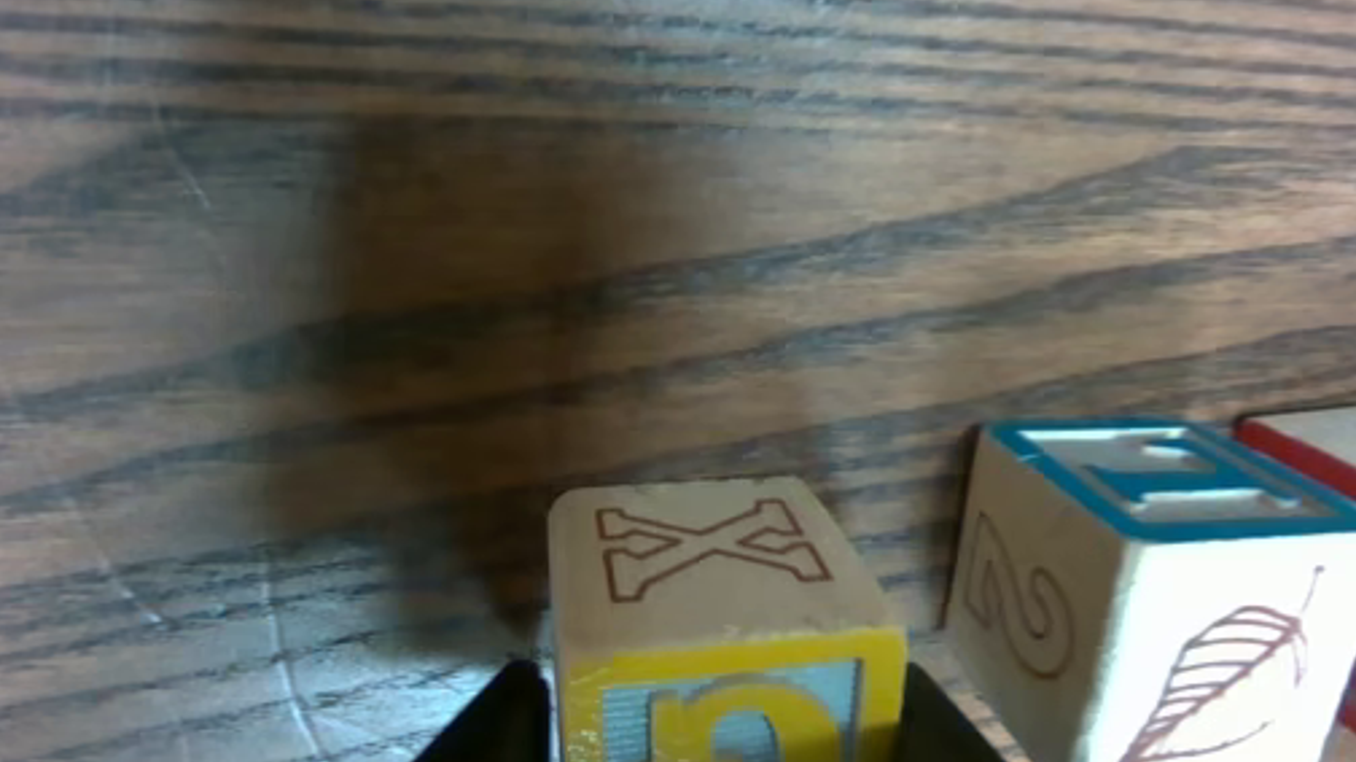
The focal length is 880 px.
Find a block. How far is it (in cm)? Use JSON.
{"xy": [733, 650], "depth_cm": 7.4}
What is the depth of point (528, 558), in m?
0.099
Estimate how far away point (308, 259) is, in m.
0.084
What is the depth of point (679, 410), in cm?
9.6
